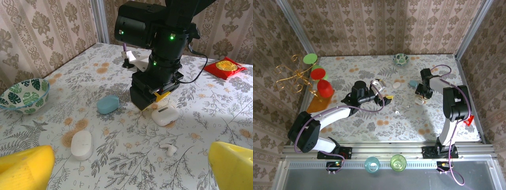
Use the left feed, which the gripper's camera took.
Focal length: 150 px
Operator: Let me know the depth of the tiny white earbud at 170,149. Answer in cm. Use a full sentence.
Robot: The range from the camera to the tiny white earbud at 170,149 is 29.4 cm.
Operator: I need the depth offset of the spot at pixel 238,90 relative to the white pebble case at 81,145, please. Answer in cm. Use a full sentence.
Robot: From the camera, the spot at pixel 238,90 is more distant than the white pebble case at 81,145 by 12.4 cm.
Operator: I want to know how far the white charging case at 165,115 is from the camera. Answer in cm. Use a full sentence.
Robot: The z-distance from the camera to the white charging case at 165,115 is 35.1 cm.
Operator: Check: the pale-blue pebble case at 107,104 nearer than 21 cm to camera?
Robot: no
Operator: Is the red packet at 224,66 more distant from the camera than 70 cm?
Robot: no
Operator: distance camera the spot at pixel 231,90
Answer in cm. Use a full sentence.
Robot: The spot at pixel 231,90 is at a depth of 42.4 cm.
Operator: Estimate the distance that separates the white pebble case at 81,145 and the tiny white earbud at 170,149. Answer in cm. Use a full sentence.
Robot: Going straight from the white pebble case at 81,145 to the tiny white earbud at 170,149 covers 17.1 cm.
